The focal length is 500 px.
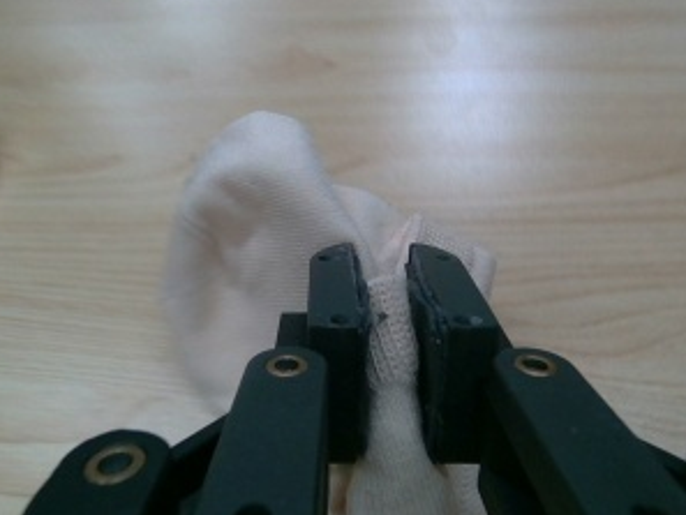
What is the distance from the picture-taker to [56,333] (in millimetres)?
154

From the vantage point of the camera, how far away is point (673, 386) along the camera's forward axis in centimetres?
12.8

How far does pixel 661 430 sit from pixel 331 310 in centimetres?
10.1

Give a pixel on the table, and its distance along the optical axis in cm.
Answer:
(567, 123), 19.1 cm

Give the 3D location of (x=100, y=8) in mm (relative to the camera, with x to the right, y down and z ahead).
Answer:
(-138, -142, 284)

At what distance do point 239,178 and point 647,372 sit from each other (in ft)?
0.38

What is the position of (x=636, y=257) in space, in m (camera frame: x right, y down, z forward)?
(0.089, 0.000, 0.152)

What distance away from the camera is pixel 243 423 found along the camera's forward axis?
0.06 m

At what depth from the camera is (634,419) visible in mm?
124

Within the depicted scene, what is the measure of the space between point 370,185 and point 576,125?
3.24 inches

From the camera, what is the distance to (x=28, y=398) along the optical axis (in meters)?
0.14

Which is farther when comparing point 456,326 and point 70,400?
point 70,400

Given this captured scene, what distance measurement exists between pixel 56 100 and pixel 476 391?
23.9 centimetres

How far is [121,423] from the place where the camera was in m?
0.14

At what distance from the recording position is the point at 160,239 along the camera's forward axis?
0.570ft

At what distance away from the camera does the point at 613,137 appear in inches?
7.25

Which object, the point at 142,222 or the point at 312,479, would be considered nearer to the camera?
the point at 312,479

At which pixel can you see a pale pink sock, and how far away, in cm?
(245, 250), 10.5 cm

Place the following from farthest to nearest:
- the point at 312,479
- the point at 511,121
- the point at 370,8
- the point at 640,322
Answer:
the point at 370,8, the point at 511,121, the point at 640,322, the point at 312,479
